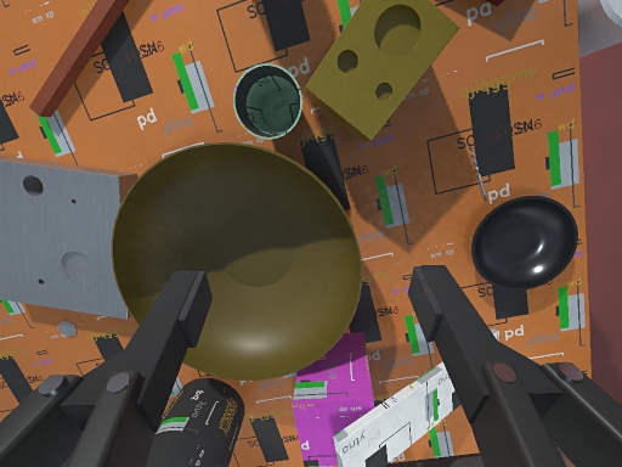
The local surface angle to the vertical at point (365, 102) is 90°.
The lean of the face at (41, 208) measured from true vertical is 90°.
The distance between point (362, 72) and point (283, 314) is 26.5 cm.
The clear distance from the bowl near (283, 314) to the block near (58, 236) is 3.0 cm.
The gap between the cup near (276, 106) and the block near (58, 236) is 15.7 cm.
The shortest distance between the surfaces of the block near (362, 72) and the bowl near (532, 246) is 14.1 cm.
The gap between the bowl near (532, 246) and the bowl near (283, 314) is 12.1 cm.
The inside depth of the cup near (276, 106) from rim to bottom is 6.5 cm.
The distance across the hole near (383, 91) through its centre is 1.3 cm.
